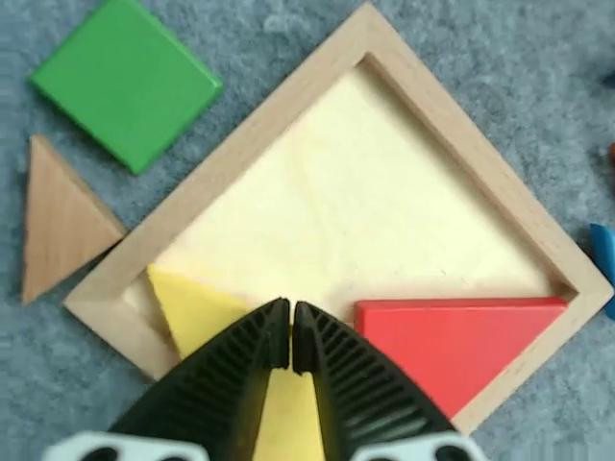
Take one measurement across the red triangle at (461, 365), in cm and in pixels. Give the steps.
Actual size ≈ 3.7 cm
Edge pixels: (460, 300), (462, 408)
Size in the image = √((462 - 460)² + (408 - 300)²) = 108 px
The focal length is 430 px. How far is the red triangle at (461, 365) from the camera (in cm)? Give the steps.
Distance from the camera = focal length × actual size / size in the image = 430 × 3.7 / 108 = 14.7 cm
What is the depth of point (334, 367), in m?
0.095
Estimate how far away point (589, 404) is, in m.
0.162
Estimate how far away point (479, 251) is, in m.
0.141
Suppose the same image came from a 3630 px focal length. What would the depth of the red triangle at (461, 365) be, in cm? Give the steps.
Distance from the camera = focal length × actual size / size in the image = 3630 × 3.7 / 108 = 124.4 cm
